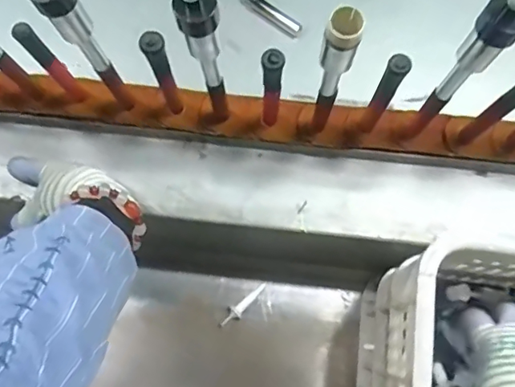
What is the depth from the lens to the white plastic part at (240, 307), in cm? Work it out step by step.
Opposite edges: (220, 326), (266, 283)
Actual size parallel to the image plane ≈ 8.6 cm
Size in pixels = sqrt((266 - 220)^2 + (326 - 283)^2) = 63 px
Focal length ≈ 520 px
Distance from the camera = focal length * actual size / size in pixels = 520 * 8.6 / 63 = 71.0 cm
